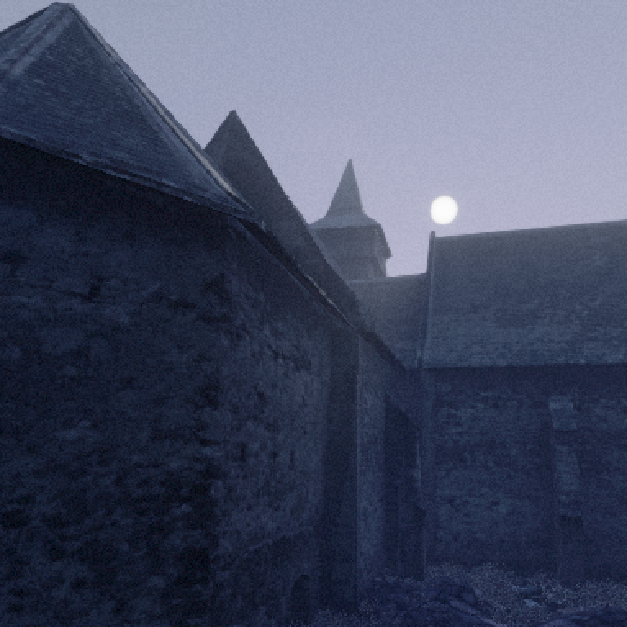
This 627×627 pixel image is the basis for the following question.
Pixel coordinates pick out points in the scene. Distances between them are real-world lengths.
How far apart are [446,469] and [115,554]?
13575 mm

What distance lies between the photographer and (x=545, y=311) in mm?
18997

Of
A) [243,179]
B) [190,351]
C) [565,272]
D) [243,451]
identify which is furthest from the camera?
[565,272]

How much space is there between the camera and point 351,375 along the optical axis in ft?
41.9

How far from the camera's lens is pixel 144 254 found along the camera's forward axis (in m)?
6.97

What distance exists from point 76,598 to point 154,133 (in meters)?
6.35

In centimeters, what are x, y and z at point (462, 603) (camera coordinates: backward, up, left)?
(-1190, -694, -357)

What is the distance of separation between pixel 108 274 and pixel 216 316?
149 cm

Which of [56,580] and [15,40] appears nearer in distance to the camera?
[56,580]

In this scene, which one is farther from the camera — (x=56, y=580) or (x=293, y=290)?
(x=293, y=290)

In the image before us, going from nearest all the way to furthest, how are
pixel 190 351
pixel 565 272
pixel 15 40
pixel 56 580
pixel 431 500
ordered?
pixel 56 580, pixel 190 351, pixel 15 40, pixel 431 500, pixel 565 272

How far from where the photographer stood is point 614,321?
1794cm

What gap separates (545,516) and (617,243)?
11.1 m

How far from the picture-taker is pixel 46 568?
5.56m

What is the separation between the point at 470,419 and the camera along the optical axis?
17.6 meters

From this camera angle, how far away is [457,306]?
20.2 metres

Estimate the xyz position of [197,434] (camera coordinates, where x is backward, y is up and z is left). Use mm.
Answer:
(-6791, -1617, 1531)

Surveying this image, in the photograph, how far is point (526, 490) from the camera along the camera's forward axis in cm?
1651

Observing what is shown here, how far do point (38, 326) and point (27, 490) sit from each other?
6.08 ft

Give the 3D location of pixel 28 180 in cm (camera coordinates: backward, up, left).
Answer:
(-642, 155, 338)

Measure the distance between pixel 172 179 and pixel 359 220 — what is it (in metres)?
21.4

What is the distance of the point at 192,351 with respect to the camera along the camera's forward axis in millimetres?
7017
